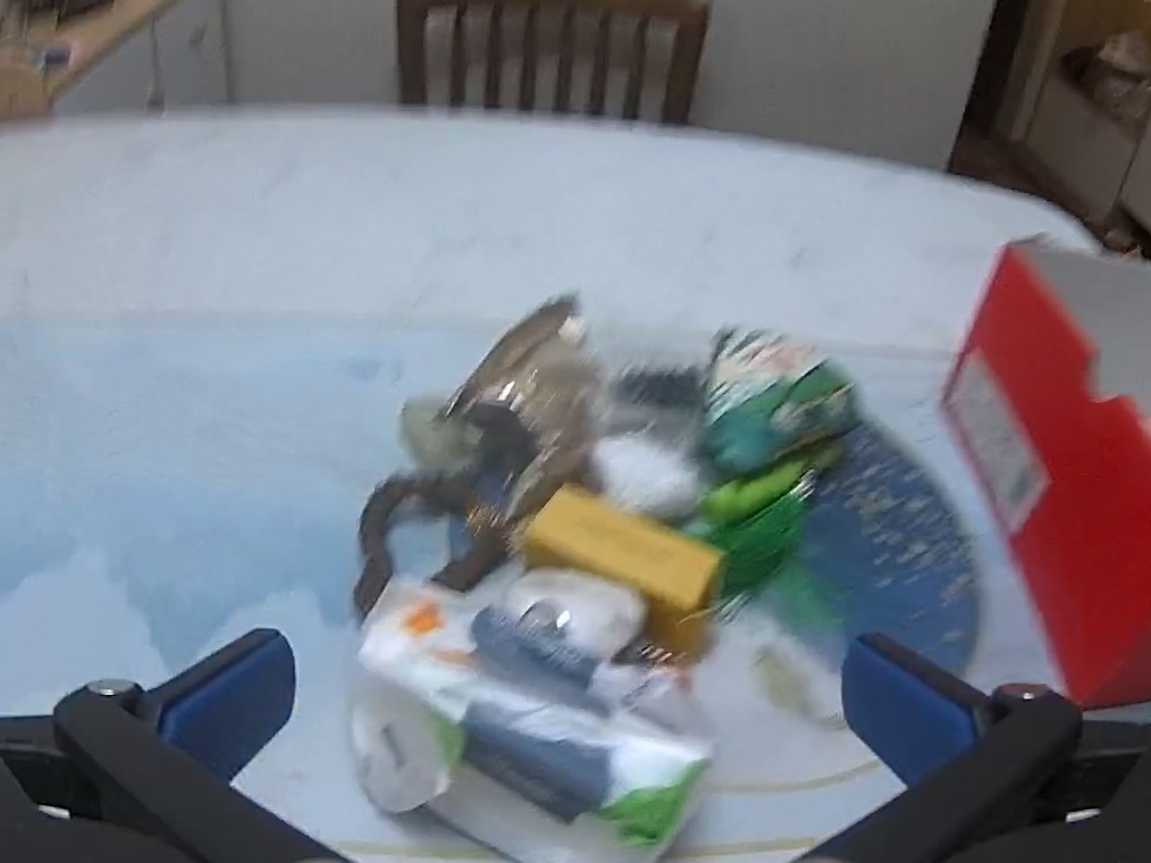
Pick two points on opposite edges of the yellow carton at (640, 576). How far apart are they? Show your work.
True size ≈ 7.3 cm
Opposite edges: (529, 526), (710, 607)
Size in the image = √((710 − 529)² + (607 − 526)²) = 198 px
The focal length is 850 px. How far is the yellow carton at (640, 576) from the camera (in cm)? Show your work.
Depth = focal length × true size ÷ size in the image = 850 × 7.3 ÷ 198 = 31.3 cm
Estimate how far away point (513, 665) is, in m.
0.246
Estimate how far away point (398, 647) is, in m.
0.241
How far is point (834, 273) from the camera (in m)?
0.540
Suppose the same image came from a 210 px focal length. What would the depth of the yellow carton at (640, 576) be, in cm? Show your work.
Depth = focal length × true size ÷ size in the image = 210 × 7.3 ÷ 198 = 7.7 cm
